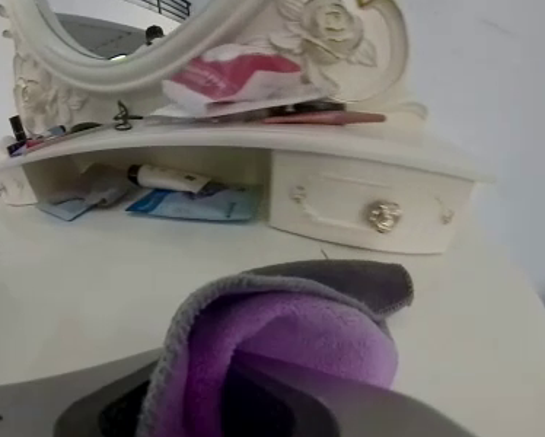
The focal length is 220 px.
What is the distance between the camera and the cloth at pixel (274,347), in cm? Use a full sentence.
The cloth at pixel (274,347) is at a depth of 9.6 cm.
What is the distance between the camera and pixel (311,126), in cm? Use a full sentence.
Pixel (311,126) is at a depth of 17.7 cm.
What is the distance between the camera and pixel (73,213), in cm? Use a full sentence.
Pixel (73,213) is at a depth of 20.4 cm.
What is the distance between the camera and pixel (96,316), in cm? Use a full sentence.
Pixel (96,316) is at a depth of 10.6 cm.
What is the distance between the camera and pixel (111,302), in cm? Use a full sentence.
Pixel (111,302) is at a depth of 11.9 cm.
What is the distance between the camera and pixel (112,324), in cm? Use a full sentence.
Pixel (112,324) is at a depth of 10.5 cm.
